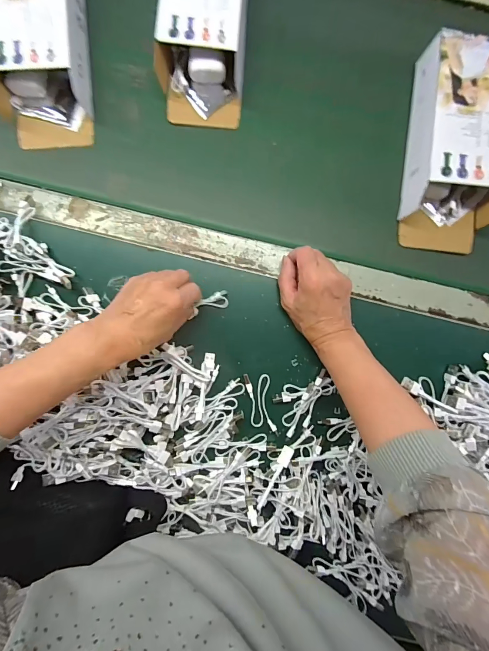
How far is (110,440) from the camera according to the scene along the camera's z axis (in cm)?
37.3

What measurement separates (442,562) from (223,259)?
359 mm

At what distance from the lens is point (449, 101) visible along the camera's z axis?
1.311 feet

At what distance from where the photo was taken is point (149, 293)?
13.00 inches

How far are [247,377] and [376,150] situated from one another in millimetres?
364

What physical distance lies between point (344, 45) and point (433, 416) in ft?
1.680

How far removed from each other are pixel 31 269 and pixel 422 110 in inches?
20.75

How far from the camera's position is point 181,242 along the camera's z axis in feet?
1.417

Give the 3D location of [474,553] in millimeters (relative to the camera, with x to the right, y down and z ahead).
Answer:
(147, 146, 212)

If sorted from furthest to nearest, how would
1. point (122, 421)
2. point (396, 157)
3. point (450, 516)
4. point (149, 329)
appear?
1. point (396, 157)
2. point (122, 421)
3. point (149, 329)
4. point (450, 516)

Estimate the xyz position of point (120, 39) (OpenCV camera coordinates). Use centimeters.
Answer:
(-18.1, -41.8, 48.6)

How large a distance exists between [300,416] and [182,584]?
220mm

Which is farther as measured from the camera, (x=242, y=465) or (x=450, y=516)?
(x=242, y=465)

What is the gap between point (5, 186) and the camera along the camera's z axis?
0.430 meters

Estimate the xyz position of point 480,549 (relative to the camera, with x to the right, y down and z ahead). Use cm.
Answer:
(15.1, 14.3, 21.3)

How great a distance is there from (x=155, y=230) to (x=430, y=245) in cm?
36.2

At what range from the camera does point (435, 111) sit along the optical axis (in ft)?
1.312

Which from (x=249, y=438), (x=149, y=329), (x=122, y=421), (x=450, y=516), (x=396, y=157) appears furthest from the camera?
(x=396, y=157)

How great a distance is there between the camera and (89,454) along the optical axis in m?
0.382

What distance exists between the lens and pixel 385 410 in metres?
0.308

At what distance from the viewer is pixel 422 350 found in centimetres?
42.9

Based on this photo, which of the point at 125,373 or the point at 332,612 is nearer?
the point at 332,612
